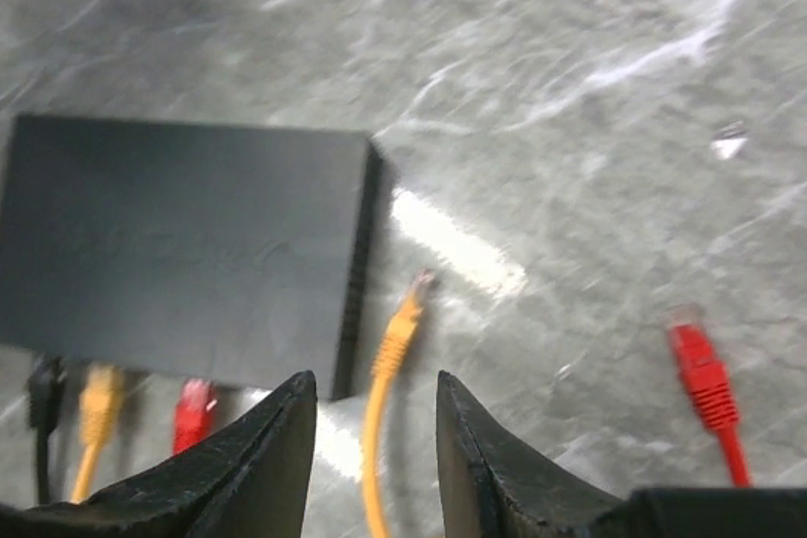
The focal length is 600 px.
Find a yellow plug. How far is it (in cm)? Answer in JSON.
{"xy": [101, 401], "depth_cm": 24.1}
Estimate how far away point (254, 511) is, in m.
0.09
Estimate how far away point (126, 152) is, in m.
0.24
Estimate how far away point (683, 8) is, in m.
0.22
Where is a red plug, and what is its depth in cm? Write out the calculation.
Position in the image: (705, 379)
Edges: (673, 313), (747, 465)
Span in the image = sqrt((747 - 673)^2 + (465 - 313)^2) = 169 px
Actual span ≈ 5.6 cm
Distance from the camera = focal length * actual span / span in the image = 600 * 5.6 / 169 = 19.9 cm
